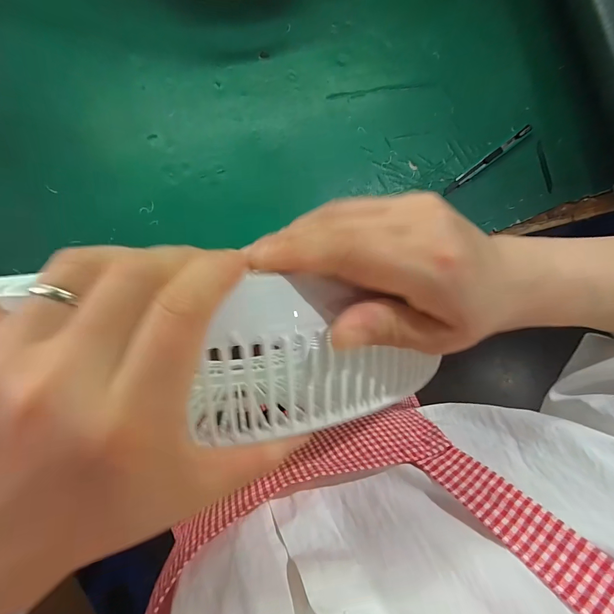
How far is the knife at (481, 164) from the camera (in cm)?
51.5
